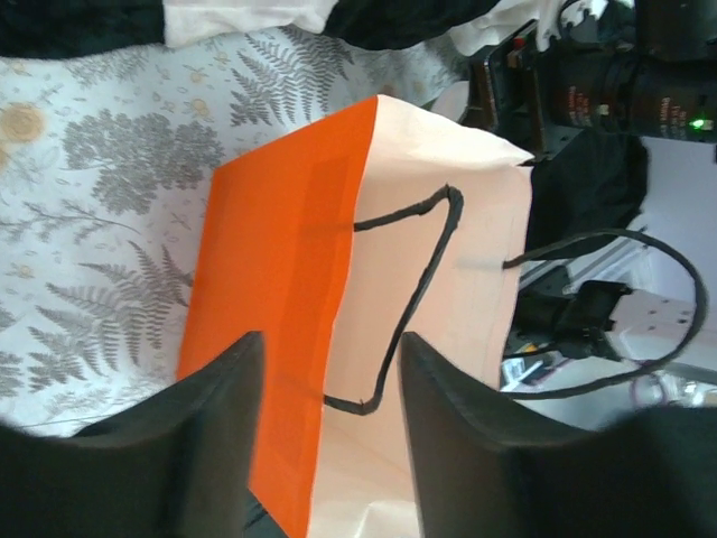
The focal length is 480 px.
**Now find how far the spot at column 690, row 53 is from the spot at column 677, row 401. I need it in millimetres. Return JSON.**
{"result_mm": 830}

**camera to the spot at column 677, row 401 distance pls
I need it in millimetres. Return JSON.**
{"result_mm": 891}

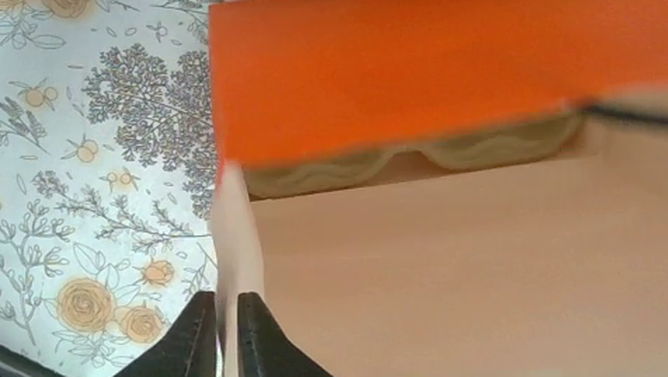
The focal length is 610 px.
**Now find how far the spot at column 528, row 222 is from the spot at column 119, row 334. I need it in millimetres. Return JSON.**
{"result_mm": 271}

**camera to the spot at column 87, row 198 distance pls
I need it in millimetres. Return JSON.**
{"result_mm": 380}

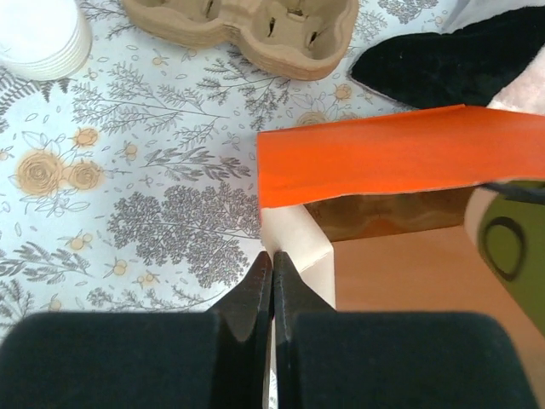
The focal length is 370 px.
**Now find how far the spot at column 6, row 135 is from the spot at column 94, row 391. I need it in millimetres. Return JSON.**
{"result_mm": 420}

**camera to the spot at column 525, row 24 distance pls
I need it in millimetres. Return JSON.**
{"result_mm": 312}

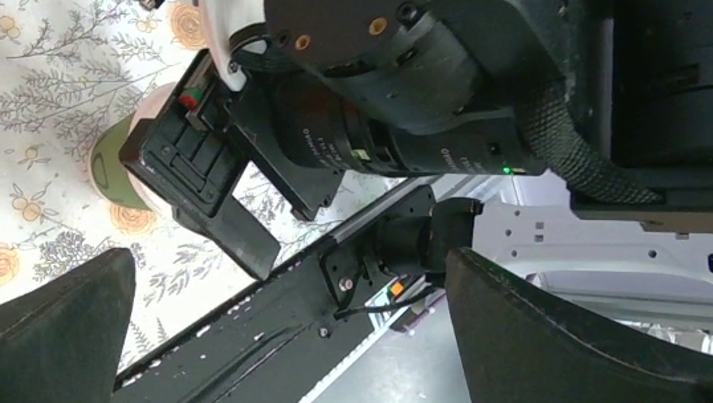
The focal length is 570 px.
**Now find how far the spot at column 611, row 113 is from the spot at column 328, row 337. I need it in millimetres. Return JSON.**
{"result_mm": 449}

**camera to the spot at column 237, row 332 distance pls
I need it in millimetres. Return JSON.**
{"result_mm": 507}

